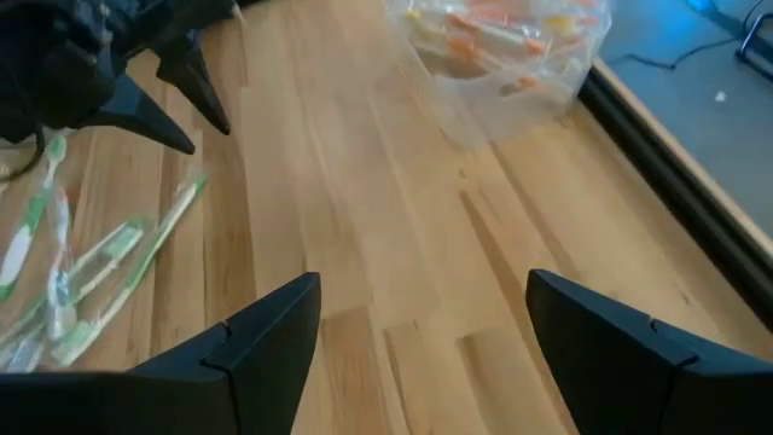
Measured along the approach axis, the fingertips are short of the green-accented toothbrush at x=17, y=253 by 23 centimeters.
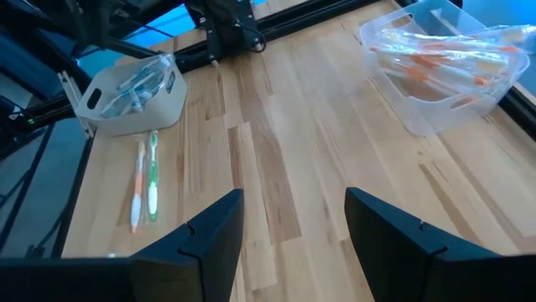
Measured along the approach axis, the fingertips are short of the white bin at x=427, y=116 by 25 centimeters.
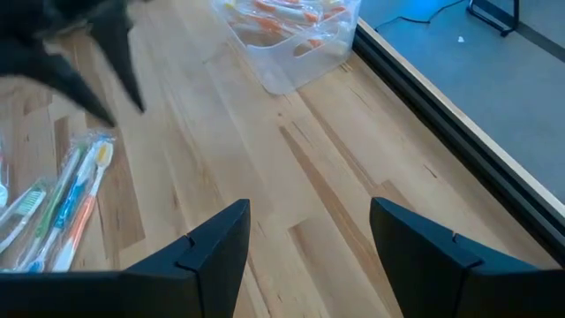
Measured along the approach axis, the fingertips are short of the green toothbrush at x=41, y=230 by 17 centimeters.
